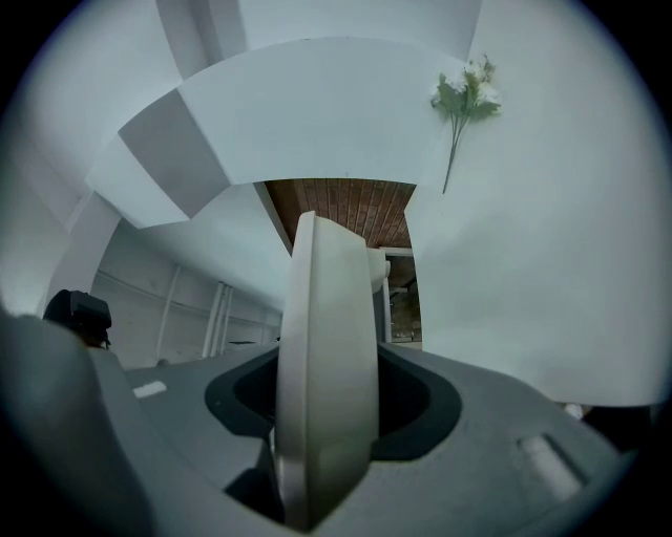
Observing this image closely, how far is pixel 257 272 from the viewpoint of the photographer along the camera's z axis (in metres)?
1.457

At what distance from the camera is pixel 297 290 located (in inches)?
3.61

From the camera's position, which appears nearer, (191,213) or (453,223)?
(453,223)

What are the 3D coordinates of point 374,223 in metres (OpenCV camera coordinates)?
(0.244, -0.262, 0.979)

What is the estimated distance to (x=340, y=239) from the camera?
0.109 metres

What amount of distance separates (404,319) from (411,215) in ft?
6.843

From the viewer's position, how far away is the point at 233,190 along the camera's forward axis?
0.579 metres

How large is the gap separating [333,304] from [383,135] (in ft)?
1.511

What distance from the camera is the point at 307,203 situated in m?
0.837

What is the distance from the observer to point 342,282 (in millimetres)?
99

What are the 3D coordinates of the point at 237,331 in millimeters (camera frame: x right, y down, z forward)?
(-1918, 1313, 2685)

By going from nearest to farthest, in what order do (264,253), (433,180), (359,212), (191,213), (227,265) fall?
(433,180), (191,213), (359,212), (264,253), (227,265)

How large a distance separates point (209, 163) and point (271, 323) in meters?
4.368

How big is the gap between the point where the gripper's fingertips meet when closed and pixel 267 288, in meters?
2.116

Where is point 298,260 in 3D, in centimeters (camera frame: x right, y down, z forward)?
(-2.3, -0.3, 9.8)

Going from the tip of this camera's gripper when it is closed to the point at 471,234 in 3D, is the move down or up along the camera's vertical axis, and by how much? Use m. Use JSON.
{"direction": "up", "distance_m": 0.114}

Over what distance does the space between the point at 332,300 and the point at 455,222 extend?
1.198ft

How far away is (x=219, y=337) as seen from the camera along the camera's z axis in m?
1.872

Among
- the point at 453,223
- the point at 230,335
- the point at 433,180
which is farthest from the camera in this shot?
the point at 230,335

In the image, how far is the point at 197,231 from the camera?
84.6 centimetres

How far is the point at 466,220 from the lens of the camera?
26.7 centimetres

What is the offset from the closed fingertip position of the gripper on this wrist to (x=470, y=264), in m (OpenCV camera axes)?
(0.273, -0.053, 0.152)

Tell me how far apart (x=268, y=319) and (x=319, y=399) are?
4482mm

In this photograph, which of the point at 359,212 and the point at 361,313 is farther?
the point at 359,212

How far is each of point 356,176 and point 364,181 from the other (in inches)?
9.81

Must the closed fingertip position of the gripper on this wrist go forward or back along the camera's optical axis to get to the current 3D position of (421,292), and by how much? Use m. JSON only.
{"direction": "forward", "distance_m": 0.353}

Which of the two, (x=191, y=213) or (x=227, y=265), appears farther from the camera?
(x=227, y=265)
